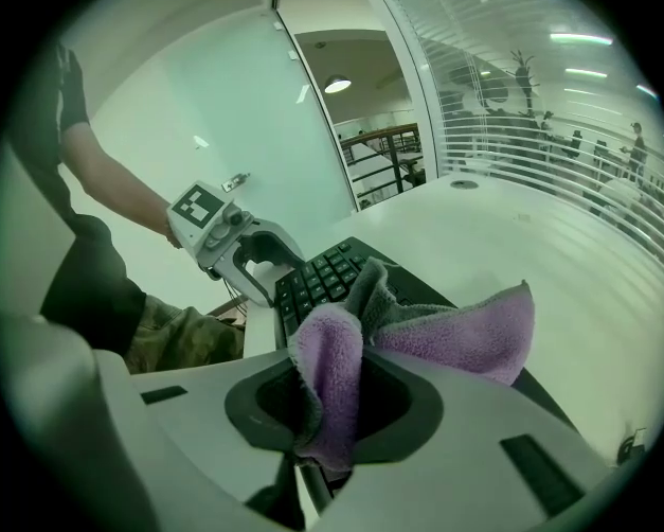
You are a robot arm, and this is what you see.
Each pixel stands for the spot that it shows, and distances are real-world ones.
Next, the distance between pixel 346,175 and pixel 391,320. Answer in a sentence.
The real-world distance between pixel 346,175 and pixel 391,320 is approximately 1358 mm.
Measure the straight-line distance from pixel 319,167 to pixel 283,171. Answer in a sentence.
The straight-line distance between pixel 319,167 and pixel 283,171 is 280 mm.
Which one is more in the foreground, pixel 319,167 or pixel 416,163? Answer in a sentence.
Comparing pixel 319,167 and pixel 416,163, the smaller distance from the camera belongs to pixel 319,167.
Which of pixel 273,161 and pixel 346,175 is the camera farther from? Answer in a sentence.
Of the pair pixel 273,161 and pixel 346,175, the one farther out is pixel 346,175.
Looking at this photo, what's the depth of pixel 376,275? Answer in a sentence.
The scene depth at pixel 376,275 is 121 mm.
